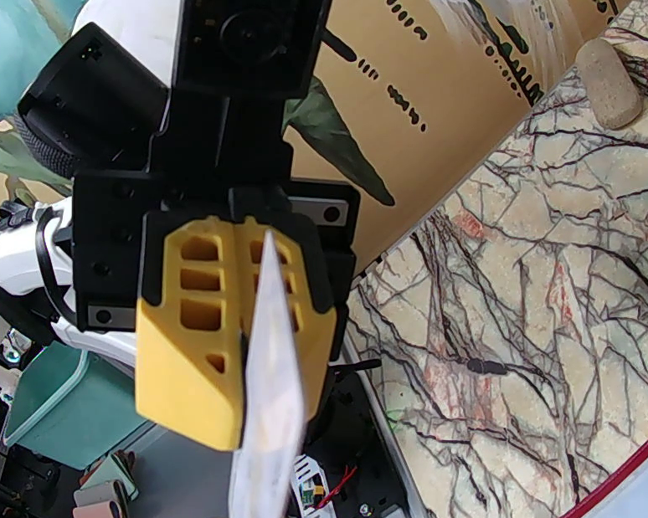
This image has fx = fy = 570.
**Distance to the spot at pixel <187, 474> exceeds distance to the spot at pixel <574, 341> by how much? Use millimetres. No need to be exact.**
273

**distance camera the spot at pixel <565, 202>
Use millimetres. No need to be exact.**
551

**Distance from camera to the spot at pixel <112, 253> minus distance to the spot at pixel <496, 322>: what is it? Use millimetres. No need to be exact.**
-344

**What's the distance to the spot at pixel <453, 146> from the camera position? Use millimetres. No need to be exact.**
764

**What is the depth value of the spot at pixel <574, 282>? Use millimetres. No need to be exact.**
483

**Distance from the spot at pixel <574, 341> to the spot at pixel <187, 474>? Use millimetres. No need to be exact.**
533

